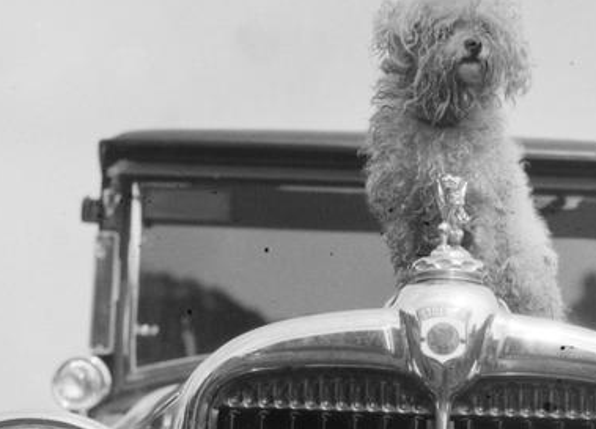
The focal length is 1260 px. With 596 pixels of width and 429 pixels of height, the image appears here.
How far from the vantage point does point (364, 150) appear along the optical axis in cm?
284

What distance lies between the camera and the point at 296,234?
139 inches

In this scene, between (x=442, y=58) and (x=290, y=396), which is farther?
(x=442, y=58)

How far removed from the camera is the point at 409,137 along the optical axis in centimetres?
262

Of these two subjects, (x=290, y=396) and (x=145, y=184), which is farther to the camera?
(x=145, y=184)

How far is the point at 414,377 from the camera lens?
178cm

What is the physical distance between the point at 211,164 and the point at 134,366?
60cm

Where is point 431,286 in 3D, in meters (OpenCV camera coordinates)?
(0.19, 0.10, 1.82)

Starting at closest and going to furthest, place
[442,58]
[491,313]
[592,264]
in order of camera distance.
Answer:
1. [491,313]
2. [442,58]
3. [592,264]

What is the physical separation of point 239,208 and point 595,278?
101cm

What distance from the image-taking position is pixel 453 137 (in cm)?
260

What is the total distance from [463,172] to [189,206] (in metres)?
1.18

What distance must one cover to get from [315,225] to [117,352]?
652 millimetres

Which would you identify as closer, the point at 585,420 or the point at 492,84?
the point at 585,420

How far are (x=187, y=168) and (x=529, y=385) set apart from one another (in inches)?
75.9

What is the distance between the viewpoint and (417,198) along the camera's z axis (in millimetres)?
2582

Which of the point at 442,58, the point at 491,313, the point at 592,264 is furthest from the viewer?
the point at 592,264

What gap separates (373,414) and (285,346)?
16 centimetres

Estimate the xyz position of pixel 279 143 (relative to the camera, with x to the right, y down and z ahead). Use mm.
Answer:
(-51, -195, 3529)

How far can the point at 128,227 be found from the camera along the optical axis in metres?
3.59

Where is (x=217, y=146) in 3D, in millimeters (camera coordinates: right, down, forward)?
(-220, -186, 3548)

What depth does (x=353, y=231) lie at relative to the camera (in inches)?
138

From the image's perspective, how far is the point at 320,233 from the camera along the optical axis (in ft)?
11.6
